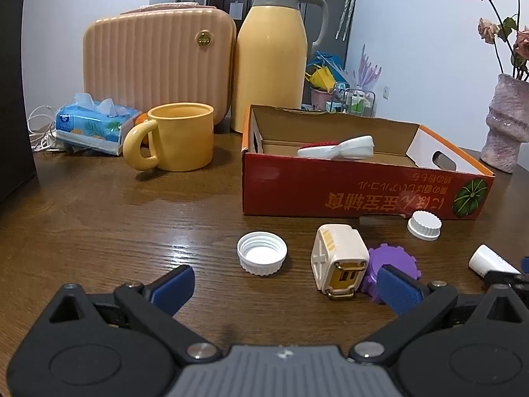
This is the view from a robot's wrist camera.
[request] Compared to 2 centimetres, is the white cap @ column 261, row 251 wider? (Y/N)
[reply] Y
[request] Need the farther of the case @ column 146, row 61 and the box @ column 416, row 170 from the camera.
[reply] the case
